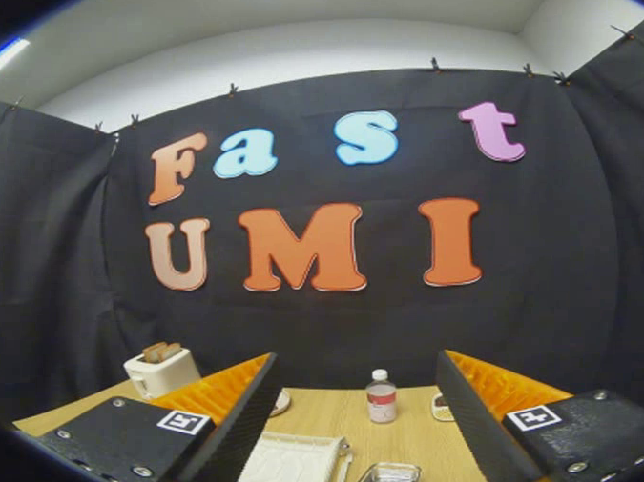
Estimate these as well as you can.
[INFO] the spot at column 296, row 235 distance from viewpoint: 0.75 m
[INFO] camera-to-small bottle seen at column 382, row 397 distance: 0.54 m
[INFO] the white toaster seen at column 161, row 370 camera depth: 0.59 m
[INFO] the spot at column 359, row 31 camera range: 0.85 m
